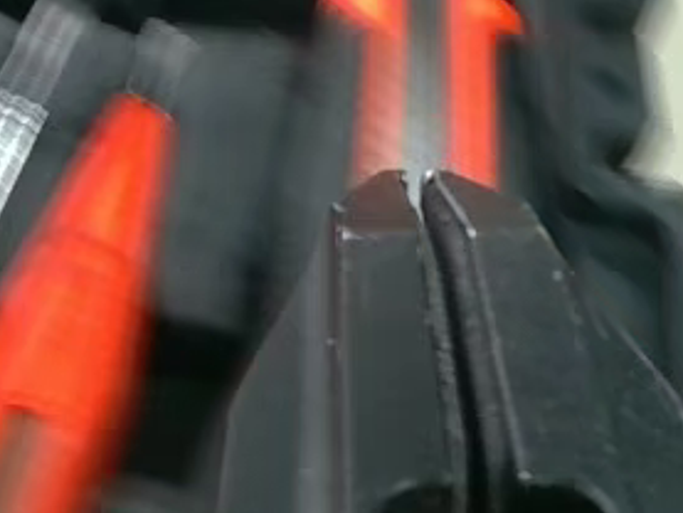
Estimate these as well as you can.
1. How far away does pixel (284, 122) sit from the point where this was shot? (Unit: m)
0.146
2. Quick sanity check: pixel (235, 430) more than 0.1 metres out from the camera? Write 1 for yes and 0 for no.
0
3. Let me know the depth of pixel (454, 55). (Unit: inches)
5.6
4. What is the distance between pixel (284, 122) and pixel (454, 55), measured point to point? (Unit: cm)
2.7
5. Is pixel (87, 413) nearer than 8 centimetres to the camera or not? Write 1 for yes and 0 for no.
0
